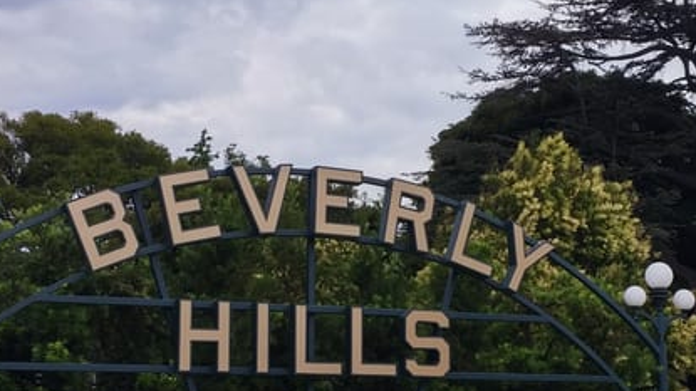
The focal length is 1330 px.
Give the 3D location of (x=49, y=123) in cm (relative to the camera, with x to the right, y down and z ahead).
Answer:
(-1328, -321, 5977)

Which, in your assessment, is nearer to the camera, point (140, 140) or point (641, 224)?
point (641, 224)

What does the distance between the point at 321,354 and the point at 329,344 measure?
55cm

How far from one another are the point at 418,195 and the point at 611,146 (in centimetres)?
1803

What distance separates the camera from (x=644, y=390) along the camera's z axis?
26789mm

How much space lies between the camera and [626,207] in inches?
1256

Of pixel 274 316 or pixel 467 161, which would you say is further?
pixel 467 161

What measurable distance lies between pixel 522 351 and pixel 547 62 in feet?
54.4

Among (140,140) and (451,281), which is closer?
(451,281)

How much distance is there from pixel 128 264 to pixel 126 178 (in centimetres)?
2230

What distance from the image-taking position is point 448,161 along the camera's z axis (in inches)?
1522

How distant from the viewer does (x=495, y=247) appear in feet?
89.5

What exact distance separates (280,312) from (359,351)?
7.75ft

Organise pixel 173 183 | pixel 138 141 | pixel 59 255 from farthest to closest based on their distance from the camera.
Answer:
pixel 138 141 → pixel 59 255 → pixel 173 183

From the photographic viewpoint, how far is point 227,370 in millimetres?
20252

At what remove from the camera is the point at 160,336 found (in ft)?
80.8

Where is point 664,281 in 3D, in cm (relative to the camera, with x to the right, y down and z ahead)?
(534, 144, 2216)

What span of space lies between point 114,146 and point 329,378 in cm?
3769

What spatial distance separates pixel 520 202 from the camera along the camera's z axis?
3082 cm

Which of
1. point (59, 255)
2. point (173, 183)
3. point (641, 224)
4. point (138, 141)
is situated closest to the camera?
point (173, 183)

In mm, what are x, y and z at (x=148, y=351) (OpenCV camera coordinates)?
(-3680, 2884, 24666)

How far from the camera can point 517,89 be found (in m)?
39.4

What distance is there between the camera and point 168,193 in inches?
818
